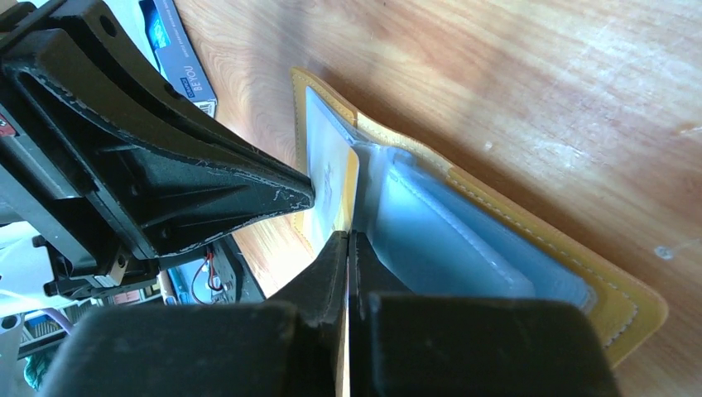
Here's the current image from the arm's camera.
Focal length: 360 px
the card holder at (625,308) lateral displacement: Right 69 millimetres.
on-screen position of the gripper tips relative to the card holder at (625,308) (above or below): Above.
